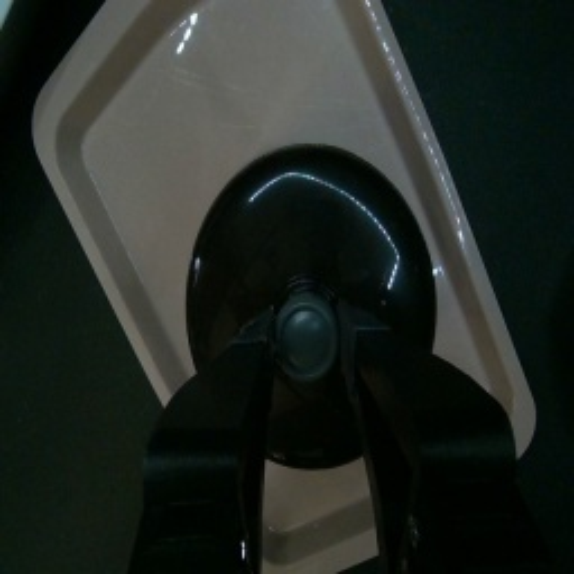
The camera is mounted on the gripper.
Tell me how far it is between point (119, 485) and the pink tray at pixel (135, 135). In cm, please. 13.3 centimeters
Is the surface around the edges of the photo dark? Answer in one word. Yes
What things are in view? A pale tray, a shiny dark round object with a knob, and two black gripper fingers on a dark surface.
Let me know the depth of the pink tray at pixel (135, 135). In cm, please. 15.3 centimeters
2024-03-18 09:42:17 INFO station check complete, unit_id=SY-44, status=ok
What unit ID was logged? SY-44
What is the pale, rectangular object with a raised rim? A tray
